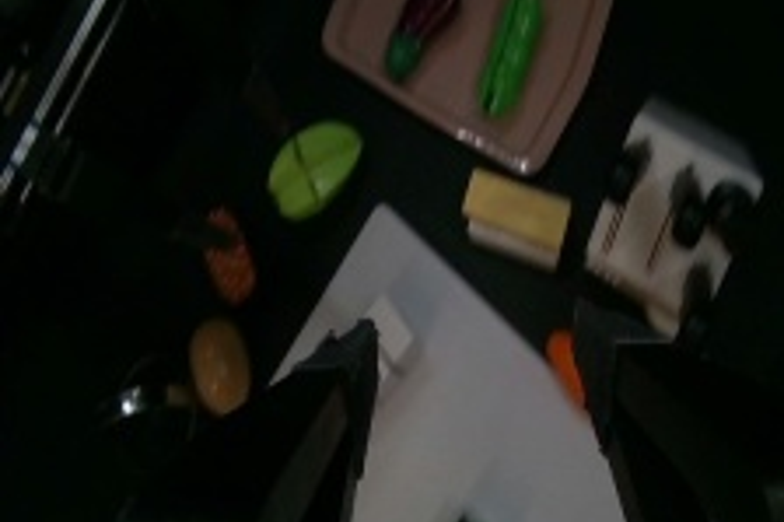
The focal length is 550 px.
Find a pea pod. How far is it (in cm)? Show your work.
Position in the image: (516, 40)
Edge pixels: (496, 40), (532, 52)
Size in pixels = √((532 - 496)² + (52 - 40)²) = 38 px
True size ≈ 3.0 cm
Depth = focal length · true size / size in pixels = 550 · 3.0 / 38 = 43.4 cm
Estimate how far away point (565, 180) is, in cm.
43.7
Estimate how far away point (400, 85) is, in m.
0.472
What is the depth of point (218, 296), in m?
0.475
